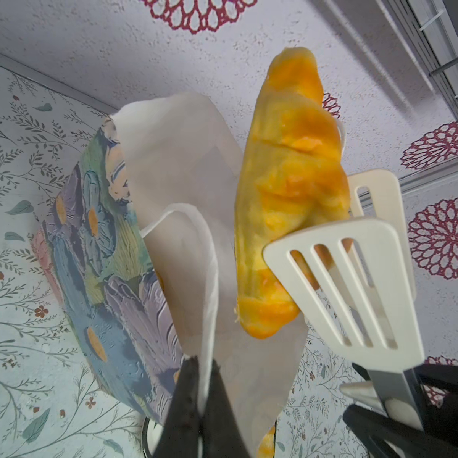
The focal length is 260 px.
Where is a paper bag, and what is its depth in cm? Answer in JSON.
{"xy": [257, 368], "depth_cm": 21.0}
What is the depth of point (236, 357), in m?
0.234
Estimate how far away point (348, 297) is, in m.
0.124
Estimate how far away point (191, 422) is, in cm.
6.7
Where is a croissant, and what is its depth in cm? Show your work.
Position in the image: (293, 194)
Endpoints: (236, 192), (349, 194)
Apparent size = sqrt((349 - 236)^2 + (194 - 192)^2) = 113 px
Real size: about 5.4 cm
Distance = focal length * real size / apparent size = 260 * 5.4 / 113 = 12.4 cm
